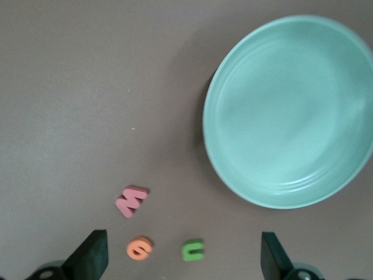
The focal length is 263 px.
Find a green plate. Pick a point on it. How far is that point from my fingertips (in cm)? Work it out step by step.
Where the fingertips would meet: at (186, 238), depth ≈ 16.4 cm
Green plate: at (296, 114), depth ≈ 29.1 cm
Ahead = object depth - fingertip depth = 29.1 - 16.4 = 12.7 cm
Right of the fingertips ≈ 11.5 cm
Down from the fingertips ≈ -9.1 cm
Straight-line distance = sqrt(ahead^2 + right^2 + down^2) = sqrt(12.7^2 + 11.5^2 + (-9.1)^2) = 19.4 cm
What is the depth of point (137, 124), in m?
0.272
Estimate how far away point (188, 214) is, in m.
0.305
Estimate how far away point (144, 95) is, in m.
0.267
